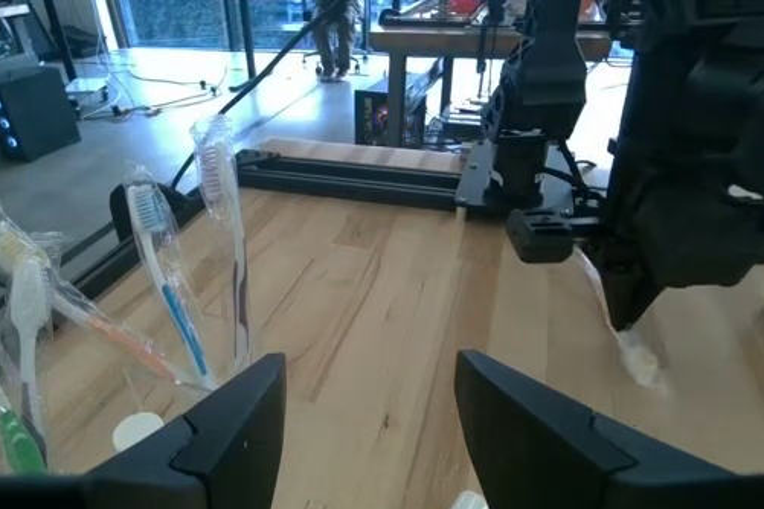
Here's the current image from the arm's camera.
**What's the lateral misalignment of the whitish toothbrush @ (31,290) relative to the jaws? Reply in plain English.**
About 14.3 cm to the left.

**In the direction the gripper is pointing, how far off is the whitish toothbrush @ (31,290)? Reply in plain English.**
Around 10.5 cm to go.

